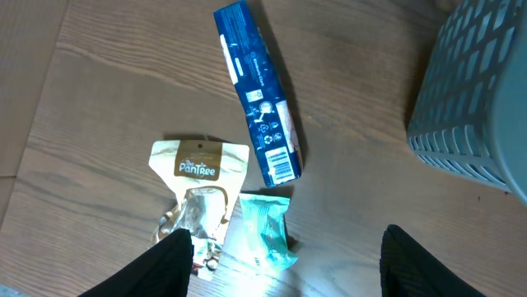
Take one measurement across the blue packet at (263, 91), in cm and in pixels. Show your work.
Physical size ≈ 6.1 cm
Edges: (240, 99), (281, 85)
Size in the image = √((281 − 240)² + (99 − 85)²) = 43 px
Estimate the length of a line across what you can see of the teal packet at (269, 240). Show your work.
Physical size ≈ 11.3 cm
Edges: (263, 195), (274, 270)
Size in the image = √((274 − 263)² + (270 − 195)²) = 76 px
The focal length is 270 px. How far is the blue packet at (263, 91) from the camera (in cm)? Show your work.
Depth = focal length × physical size ÷ size in the image = 270 × 6.1 ÷ 43 = 38.3 cm
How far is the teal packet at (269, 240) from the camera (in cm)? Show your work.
Depth = focal length × physical size ÷ size in the image = 270 × 11.3 ÷ 76 = 40.1 cm
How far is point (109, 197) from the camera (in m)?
0.48
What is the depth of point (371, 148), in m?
0.42
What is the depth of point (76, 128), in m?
0.49
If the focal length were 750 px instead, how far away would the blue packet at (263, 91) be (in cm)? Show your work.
Depth = focal length × physical size ÷ size in the image = 750 × 6.1 ÷ 43 = 106.4 cm
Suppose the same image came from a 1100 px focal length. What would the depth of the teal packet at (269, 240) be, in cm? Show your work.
Depth = focal length × physical size ÷ size in the image = 1100 × 11.3 ÷ 76 = 163.6 cm
